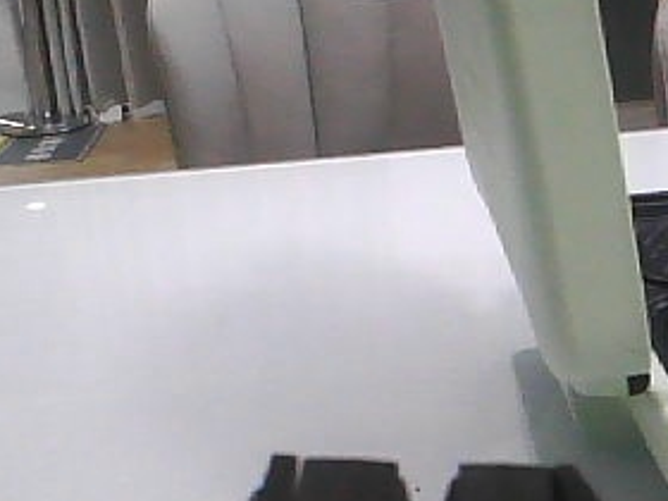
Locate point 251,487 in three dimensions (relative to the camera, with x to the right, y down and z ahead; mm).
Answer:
(-34, 98, 487)

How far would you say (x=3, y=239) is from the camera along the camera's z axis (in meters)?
0.802

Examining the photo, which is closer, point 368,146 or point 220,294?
point 220,294

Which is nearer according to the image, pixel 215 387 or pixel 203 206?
pixel 215 387

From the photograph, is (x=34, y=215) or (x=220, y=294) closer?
(x=220, y=294)

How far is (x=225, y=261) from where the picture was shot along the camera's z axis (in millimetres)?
731

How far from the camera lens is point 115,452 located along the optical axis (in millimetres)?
524

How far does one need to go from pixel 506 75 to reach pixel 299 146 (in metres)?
1.458

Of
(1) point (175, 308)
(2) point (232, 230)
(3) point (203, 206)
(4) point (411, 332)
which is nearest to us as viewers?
(4) point (411, 332)

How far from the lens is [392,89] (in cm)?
175.4

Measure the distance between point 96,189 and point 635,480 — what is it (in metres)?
0.538

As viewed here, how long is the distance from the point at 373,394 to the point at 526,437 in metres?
0.083

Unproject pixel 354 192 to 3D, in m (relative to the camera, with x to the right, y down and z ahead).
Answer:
(0.015, -0.042, 0.832)

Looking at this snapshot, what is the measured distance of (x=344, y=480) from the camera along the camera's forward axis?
0.109 meters

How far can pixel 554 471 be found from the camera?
11.0 cm

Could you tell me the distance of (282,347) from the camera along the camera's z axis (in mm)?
609

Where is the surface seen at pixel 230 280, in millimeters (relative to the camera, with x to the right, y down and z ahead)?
(-61, 18, 702)

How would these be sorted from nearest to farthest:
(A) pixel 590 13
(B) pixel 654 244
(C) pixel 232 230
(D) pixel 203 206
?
(A) pixel 590 13, (B) pixel 654 244, (C) pixel 232 230, (D) pixel 203 206

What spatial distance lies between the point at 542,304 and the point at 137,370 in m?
0.292

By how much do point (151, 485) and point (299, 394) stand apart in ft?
0.296

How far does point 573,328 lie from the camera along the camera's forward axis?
35.1 centimetres

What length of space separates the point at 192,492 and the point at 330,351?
5.24 inches

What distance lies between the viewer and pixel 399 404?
54.0 cm
